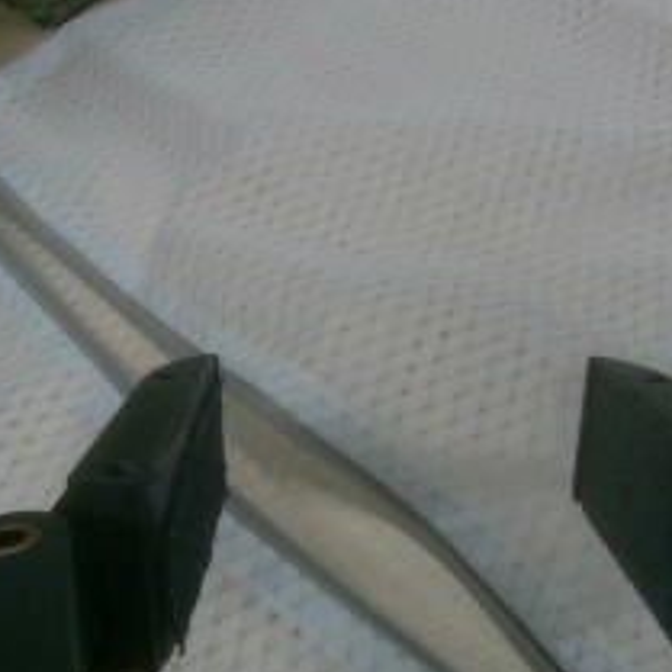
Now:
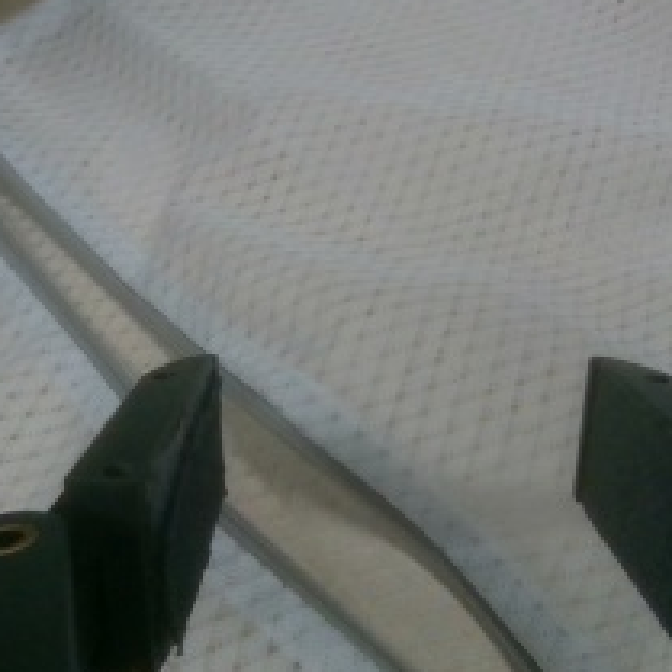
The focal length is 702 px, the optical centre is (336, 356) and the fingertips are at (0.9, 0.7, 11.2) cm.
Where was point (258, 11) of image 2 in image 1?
[241, 41]
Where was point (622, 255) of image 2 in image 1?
[588, 245]
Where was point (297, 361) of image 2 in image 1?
[286, 354]
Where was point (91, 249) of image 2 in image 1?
[94, 266]
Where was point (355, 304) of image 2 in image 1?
[338, 300]
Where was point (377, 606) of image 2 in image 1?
[370, 575]
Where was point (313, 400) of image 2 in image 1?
[301, 387]
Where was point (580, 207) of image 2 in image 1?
[547, 203]
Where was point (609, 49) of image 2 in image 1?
[569, 58]
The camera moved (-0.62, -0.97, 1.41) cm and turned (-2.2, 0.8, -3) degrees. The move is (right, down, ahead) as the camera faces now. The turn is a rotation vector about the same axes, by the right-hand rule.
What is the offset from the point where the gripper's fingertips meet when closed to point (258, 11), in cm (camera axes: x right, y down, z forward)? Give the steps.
Match in image 1: (241, 41)
Lens distortion: small, but the point shifts too little to triangulate reliably
Depth by eye ~ 26.1 cm
Right of the camera = (x - centre x) * depth / focal length = (258 - 336) * 26.1 / 702 = -2.9 cm
Down from the camera = (y - centre y) * depth / focal length = (11 - 356) * 26.1 / 702 = -12.8 cm
Offset = (right, down, depth) - fingertips = (-2.9, -12.8, 26.1) - (0.9, 0.7, 11.2) = (-3.8, -13.5, 14.9) cm
Between the fingers? no
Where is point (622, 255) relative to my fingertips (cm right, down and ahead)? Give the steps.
Match in image 1: (588, 245)
Lens distortion: small
With the camera's turn undone = (588, 245) rotated by (2.2, -0.8, 3) degrees = (585, 231)
Shift in x = 585 - 622 = -37 px
Pixels from centre = 585 - 336 = 249 px
Depth = (focal length * move right - pixels from centre * move ahead) / shift = (702 * (-0.62) - 249 * 1.41) / (-37) = (-435.24 - 351.09) / (-37) = -786.33 / (-37) = 21.3 cm
Right of the camera = (x - centre x) * depth / focal length = (622 - 336) * 21.3 / 702 = 8.7 cm
Down from the camera = (y - centre y) * depth / focal length = (255 - 356) * 21.3 / 702 = -3.1 cm
Offset = (right, down, depth) - fingertips = (8.7, -3.1, 21.3) - (0.9, 0.7, 11.2) = (7.8, -3.8, 10.1) cm
Between the fingers? no
